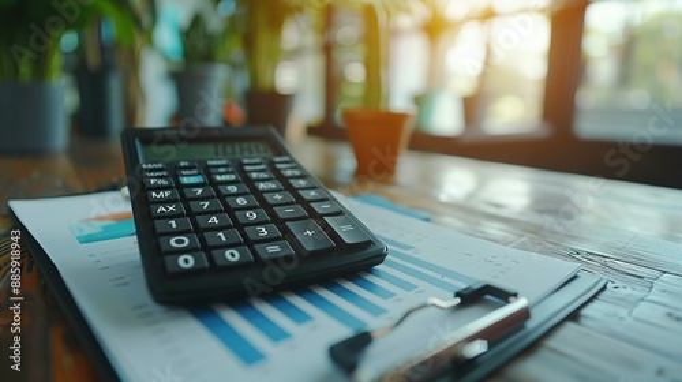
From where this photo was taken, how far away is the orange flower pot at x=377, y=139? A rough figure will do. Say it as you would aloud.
Six hundred twenty-seven millimetres.

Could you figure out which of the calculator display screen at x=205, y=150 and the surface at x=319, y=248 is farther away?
The calculator display screen at x=205, y=150.

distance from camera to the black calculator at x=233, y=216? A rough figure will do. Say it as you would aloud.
Three hundred forty-two millimetres.

